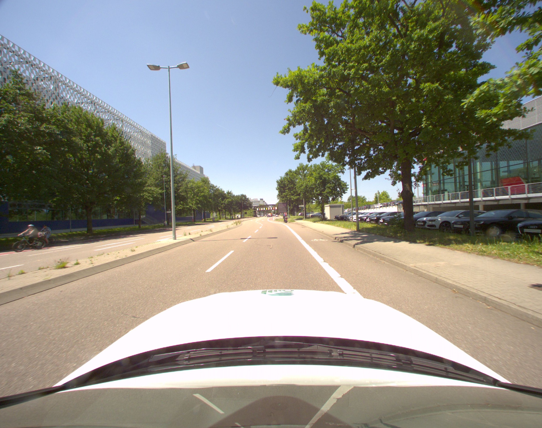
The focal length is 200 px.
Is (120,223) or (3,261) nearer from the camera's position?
(3,261)

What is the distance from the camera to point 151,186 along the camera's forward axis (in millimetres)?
43327

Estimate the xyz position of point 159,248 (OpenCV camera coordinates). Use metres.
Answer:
(-4.98, 1.53, 8.74)

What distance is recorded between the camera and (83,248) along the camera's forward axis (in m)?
12.9

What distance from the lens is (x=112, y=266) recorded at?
6.18 meters

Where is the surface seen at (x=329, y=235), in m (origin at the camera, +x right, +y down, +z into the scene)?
(3.55, 1.46, 13.27)

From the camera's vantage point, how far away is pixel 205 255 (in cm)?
791

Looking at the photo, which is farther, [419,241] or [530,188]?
[530,188]

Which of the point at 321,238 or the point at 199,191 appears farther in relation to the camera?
the point at 199,191

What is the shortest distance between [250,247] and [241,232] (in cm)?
823

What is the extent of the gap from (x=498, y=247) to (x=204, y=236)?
46.6 feet

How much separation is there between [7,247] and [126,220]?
38699 mm

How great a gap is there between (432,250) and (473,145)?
4.43 meters

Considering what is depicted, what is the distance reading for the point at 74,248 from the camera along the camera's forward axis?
13417mm

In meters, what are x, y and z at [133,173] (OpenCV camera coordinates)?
(-21.23, -5.85, 30.47)

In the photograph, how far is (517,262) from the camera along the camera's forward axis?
488 centimetres

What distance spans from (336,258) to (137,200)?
1433 inches

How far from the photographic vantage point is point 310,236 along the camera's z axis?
44.7ft

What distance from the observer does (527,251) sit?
5.38 meters

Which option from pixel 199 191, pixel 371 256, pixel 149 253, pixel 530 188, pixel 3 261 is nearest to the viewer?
pixel 371 256

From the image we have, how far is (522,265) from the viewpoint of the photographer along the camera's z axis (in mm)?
4532

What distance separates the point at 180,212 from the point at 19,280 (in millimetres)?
60673

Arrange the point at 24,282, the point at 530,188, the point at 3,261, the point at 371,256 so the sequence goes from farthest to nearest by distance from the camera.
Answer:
the point at 530,188, the point at 3,261, the point at 371,256, the point at 24,282
